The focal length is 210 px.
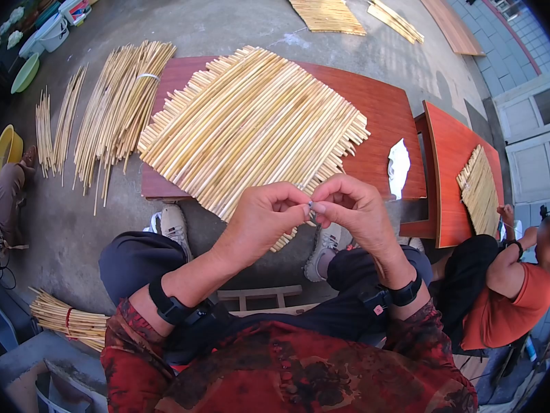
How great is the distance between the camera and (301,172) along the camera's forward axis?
0.520m

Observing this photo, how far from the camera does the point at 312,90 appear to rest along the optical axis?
539 mm

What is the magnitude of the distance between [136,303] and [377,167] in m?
0.666

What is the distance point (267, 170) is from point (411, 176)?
0.504m

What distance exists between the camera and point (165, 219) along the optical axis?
2.008 feet

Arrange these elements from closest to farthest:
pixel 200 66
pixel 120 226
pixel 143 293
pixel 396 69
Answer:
pixel 143 293 → pixel 200 66 → pixel 120 226 → pixel 396 69

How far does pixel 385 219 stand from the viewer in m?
0.222

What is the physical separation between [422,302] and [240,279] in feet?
1.862

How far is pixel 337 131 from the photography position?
0.546 metres

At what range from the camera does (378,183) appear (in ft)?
1.944

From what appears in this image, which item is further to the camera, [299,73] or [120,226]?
[120,226]

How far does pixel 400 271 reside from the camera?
23.7 cm

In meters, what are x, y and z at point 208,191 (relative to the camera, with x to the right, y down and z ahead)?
(-0.154, -0.034, 0.474)

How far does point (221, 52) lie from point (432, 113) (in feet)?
2.949

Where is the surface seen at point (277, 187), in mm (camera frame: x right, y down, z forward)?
(3, -20, 228)

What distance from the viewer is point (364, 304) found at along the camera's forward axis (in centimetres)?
26.3

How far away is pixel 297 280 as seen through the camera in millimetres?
709

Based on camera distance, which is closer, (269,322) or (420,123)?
(269,322)

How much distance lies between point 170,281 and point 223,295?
49.1 cm

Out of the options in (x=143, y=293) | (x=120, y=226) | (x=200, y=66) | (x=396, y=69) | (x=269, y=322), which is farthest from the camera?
(x=396, y=69)

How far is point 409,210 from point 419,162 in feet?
0.950

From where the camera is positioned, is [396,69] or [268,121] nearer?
[268,121]

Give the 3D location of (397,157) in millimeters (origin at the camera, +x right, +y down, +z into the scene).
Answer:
(390, -152, 577)
